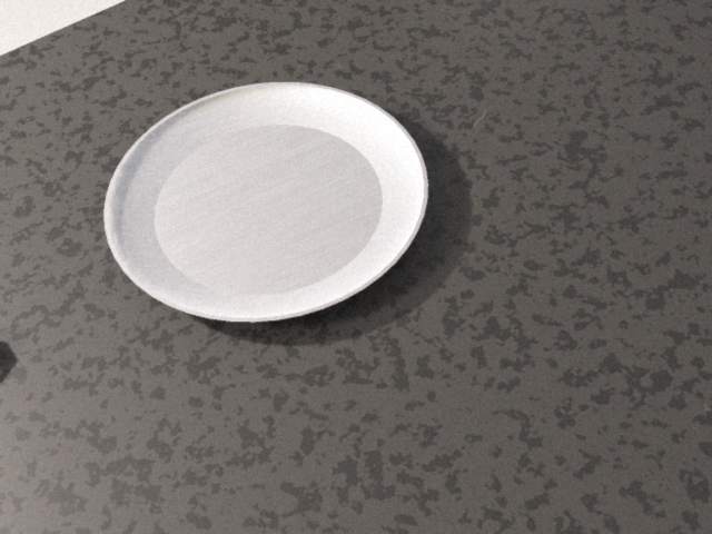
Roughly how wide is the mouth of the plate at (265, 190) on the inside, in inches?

5

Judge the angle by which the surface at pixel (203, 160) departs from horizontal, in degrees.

0

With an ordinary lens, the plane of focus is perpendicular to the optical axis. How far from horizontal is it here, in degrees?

39

